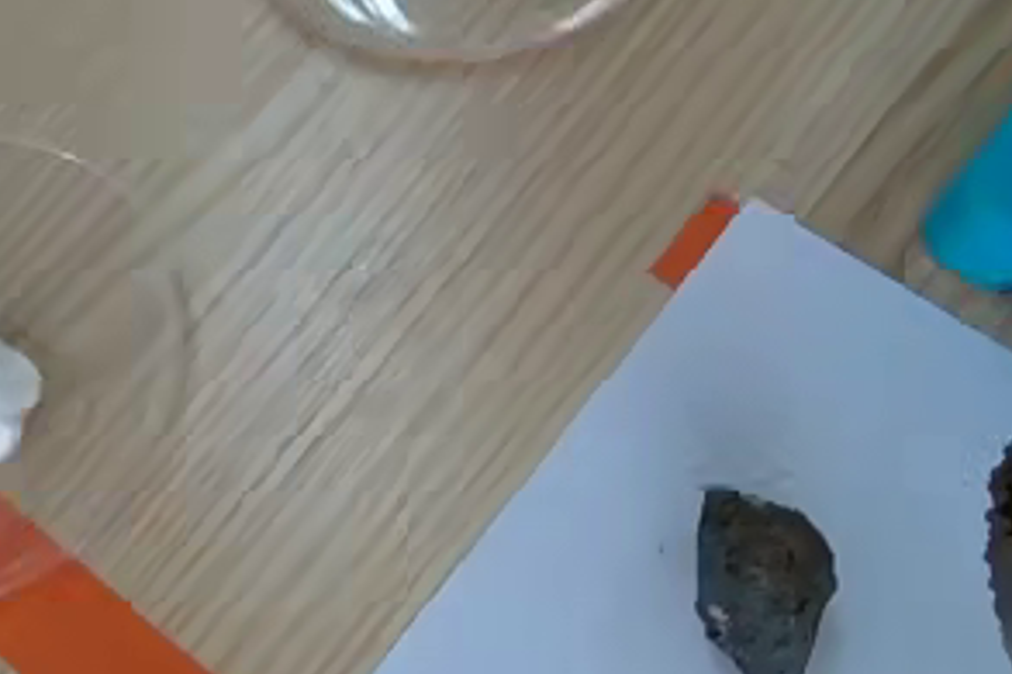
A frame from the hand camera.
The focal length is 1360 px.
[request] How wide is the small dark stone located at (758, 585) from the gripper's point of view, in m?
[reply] That'd be about 0.018 m.
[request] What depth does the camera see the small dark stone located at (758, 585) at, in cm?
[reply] 18.7 cm.
